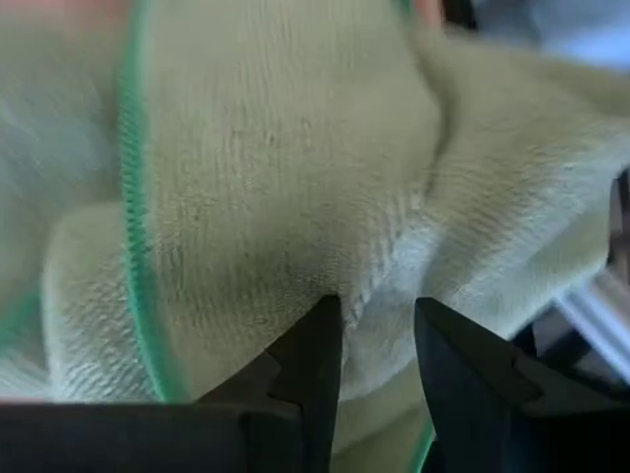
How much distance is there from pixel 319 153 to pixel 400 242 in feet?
0.095

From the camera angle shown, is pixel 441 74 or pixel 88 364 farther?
pixel 441 74

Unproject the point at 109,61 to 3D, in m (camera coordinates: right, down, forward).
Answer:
(-0.056, -0.048, 0.120)

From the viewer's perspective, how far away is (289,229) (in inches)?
3.96

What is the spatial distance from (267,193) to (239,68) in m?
0.034

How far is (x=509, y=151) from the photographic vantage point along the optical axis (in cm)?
10.3

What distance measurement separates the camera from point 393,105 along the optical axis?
0.360ft

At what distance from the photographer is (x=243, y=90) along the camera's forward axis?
0.349 ft

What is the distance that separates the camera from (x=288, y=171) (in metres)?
0.102

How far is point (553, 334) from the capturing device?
0.690ft

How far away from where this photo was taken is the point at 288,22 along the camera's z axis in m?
0.115

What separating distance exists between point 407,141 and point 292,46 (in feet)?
0.132

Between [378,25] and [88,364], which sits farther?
[378,25]

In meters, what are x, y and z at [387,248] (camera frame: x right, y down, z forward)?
(0.017, 0.003, 0.097)

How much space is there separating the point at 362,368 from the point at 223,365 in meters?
0.035

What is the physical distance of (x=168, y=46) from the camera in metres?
0.105

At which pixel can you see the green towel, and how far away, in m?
(370, 281), 0.099 m
